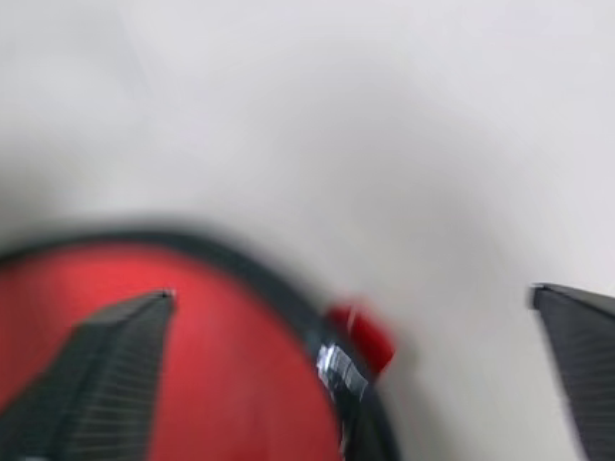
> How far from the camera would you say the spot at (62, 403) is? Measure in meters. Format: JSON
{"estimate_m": 0.063}
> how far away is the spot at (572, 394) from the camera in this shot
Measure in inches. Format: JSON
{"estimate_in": 3.5}
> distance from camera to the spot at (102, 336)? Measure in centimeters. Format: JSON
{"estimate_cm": 7.4}
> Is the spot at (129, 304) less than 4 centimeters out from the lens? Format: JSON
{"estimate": false}
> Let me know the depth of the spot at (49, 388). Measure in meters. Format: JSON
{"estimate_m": 0.065}
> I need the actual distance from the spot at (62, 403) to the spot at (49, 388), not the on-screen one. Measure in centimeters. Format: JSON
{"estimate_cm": 0.4}
